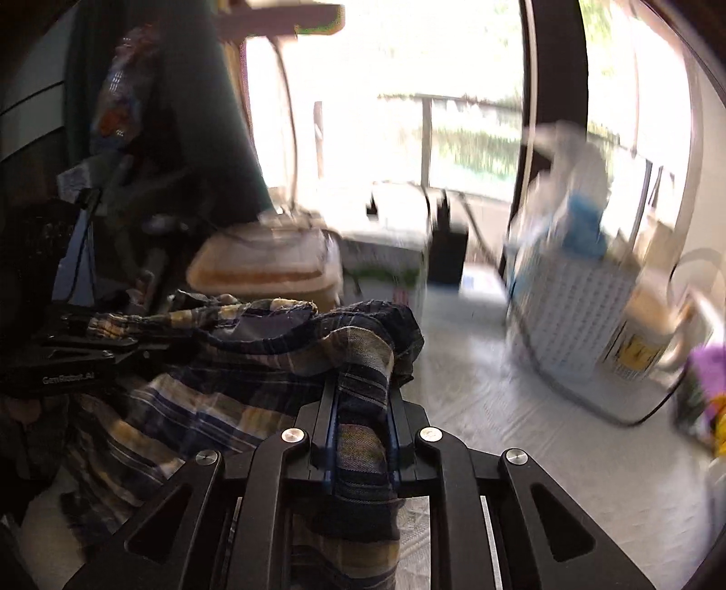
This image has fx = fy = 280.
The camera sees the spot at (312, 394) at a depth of 0.11 metres.
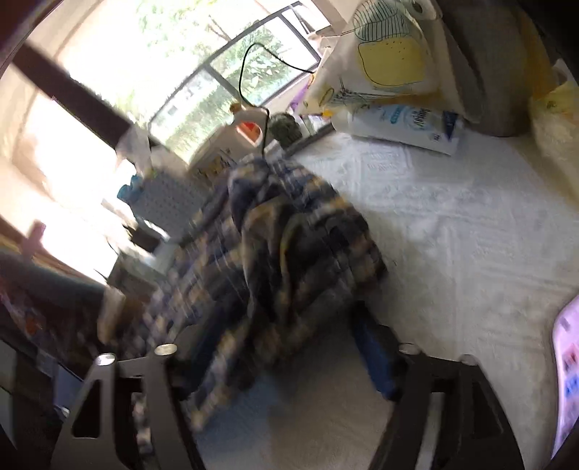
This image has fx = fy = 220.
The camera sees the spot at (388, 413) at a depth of 0.08 metres.
